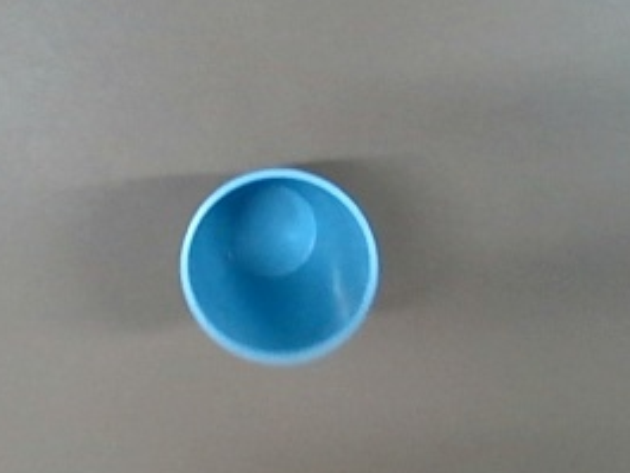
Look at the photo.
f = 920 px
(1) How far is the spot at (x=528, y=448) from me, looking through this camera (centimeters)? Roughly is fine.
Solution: I'd estimate 50 centimeters.
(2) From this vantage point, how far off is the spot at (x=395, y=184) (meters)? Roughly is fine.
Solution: Approximately 0.47 meters.
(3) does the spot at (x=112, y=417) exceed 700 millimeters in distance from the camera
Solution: no
